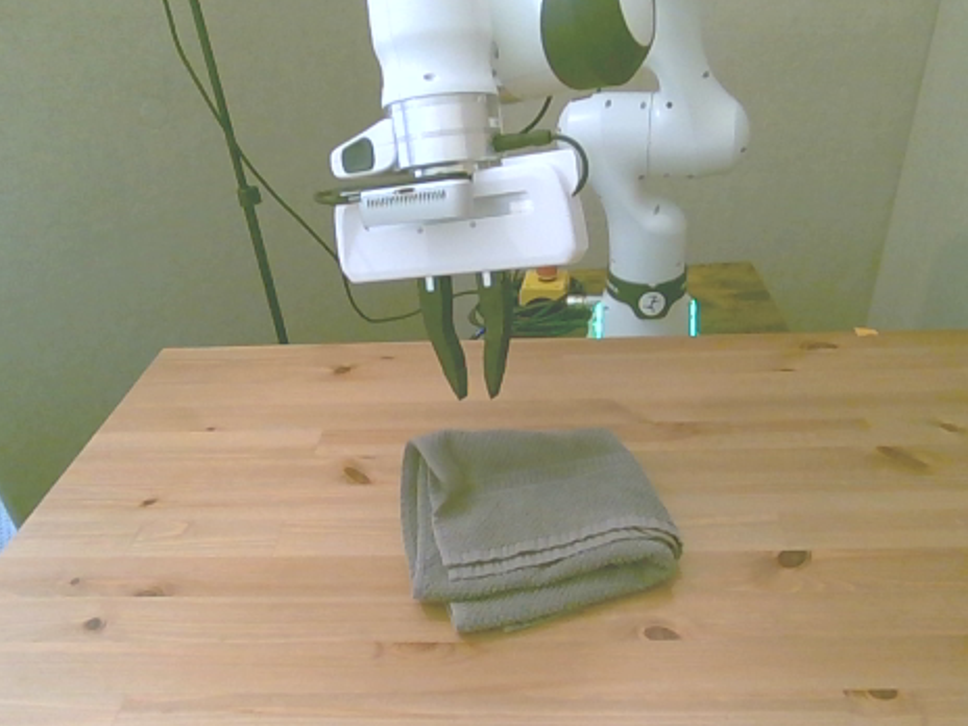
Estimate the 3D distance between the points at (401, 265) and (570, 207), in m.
0.142
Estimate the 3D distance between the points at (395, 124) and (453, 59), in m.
0.060
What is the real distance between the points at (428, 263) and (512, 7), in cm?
19.6
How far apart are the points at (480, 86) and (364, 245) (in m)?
0.151
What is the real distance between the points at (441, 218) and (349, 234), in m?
0.081
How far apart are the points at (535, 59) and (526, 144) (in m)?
0.072
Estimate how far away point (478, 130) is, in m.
0.584
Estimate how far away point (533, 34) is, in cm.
59.9
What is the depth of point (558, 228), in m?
0.585
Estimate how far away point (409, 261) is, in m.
0.633
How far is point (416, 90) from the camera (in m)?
0.569
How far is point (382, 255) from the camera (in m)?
0.640
